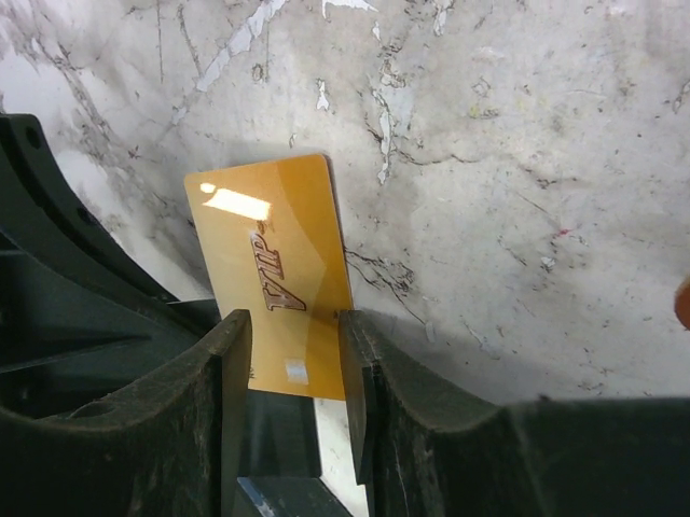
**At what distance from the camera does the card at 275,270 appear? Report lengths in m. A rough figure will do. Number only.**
0.16

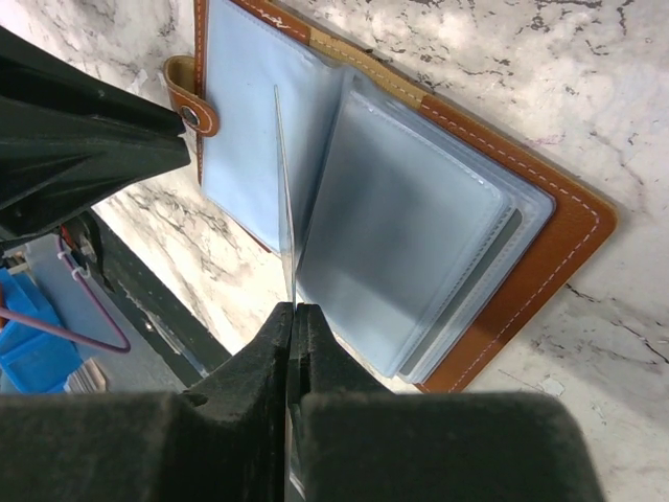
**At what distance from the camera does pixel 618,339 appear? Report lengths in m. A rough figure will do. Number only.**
0.12

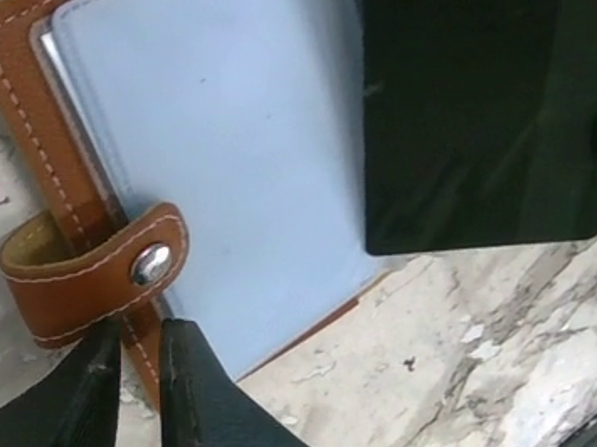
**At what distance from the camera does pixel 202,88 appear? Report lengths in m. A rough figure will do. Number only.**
0.14

